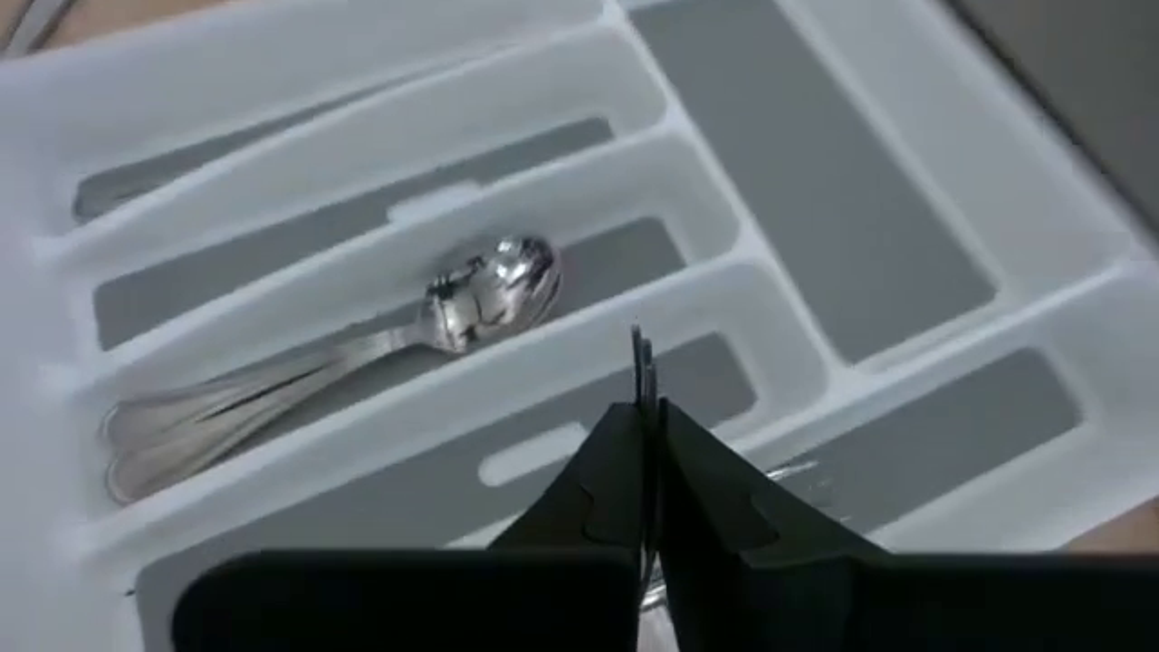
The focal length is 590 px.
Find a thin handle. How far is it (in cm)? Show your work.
Pixel: (171, 431)
Edges: (114, 458), (401, 327)
Size in the image = √((401 − 114)² + (458 − 327)²) = 315 px
True size ≈ 11.2 cm
Distance = focal length × true size / size in the image = 590 × 11.2 / 315 = 21.0 cm
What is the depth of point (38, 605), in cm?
17.2
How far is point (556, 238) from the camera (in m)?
0.25
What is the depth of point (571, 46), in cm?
24.4
